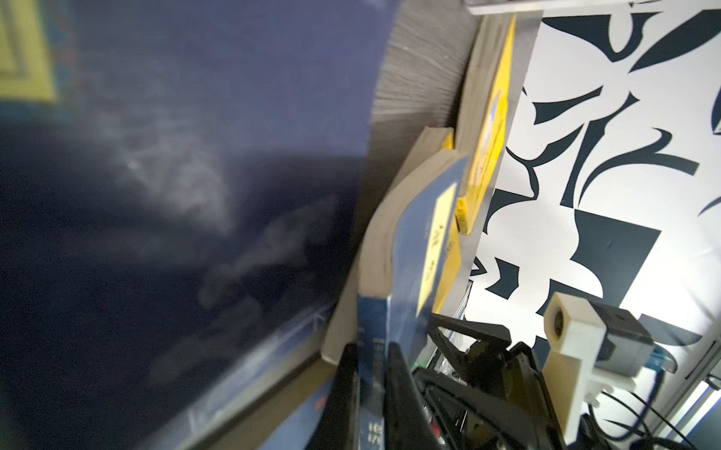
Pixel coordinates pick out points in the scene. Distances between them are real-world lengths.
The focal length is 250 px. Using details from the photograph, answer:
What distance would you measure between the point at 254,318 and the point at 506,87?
0.955 feet

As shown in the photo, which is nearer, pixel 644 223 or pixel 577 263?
pixel 644 223

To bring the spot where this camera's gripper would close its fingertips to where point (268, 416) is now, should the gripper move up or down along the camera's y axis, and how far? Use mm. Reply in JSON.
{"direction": "down", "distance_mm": 29}

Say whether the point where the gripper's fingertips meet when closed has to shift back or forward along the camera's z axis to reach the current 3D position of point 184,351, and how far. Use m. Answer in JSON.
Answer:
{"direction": "back", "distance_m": 0.030}

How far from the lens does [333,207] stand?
9.6cm

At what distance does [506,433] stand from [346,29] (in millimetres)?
224

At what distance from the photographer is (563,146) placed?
0.522 m

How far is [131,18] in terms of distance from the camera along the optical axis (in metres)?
0.034

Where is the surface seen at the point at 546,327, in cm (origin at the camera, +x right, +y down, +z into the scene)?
(13.9, 8.3, 19.9)

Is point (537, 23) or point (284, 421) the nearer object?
point (284, 421)

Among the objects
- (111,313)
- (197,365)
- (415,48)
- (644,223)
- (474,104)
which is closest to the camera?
(111,313)

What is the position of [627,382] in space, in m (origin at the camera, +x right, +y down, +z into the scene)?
(0.159, 0.097, 0.155)

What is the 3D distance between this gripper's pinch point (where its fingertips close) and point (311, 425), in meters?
0.065

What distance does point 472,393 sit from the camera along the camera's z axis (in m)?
0.181

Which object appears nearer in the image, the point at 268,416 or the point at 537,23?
the point at 268,416

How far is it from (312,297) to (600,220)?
64.6 centimetres

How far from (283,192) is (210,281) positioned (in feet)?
0.092

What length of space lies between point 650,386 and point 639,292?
0.666 feet

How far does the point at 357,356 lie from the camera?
8.1 centimetres

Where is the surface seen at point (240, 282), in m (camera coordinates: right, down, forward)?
(-0.037, 0.018, 0.071)

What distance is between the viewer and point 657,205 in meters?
0.465

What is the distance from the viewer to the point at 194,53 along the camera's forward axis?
42 mm

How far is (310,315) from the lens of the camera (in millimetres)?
108

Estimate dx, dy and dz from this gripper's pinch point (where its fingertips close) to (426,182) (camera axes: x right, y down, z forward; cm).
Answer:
(2.6, -6.4, 1.6)

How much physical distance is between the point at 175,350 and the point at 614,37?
2.289 ft

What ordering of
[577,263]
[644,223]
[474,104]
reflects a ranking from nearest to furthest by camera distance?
[474,104], [644,223], [577,263]

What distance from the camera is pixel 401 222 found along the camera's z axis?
0.094m
